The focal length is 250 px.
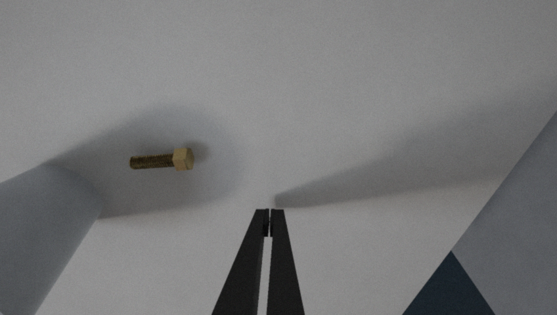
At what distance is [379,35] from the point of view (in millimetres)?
113

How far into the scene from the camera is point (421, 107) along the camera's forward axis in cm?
13.0

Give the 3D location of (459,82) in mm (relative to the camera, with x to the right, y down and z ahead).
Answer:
(89, -37, 123)

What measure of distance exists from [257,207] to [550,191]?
1.626 feet

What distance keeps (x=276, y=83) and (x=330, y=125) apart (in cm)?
3.7

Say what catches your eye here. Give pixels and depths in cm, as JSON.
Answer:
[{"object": "cup", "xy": [41, 232], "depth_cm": 12.1}, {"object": "bolt", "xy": [159, 161], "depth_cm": 13.9}]

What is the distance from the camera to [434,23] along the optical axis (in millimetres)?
110

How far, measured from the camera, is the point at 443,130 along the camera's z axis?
13.6 centimetres

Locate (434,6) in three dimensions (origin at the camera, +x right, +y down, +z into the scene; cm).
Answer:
(6.7, -6.5, 10.6)

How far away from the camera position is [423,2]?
10.6 centimetres

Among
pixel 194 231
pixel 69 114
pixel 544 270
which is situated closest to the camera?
pixel 69 114

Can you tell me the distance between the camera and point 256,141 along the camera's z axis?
0.142 meters

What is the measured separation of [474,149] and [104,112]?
0.679 feet

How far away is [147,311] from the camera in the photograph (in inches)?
9.38

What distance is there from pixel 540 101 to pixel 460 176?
52 mm

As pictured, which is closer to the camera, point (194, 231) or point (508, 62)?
point (508, 62)

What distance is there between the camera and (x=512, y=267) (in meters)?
0.432

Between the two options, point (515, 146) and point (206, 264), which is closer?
point (515, 146)
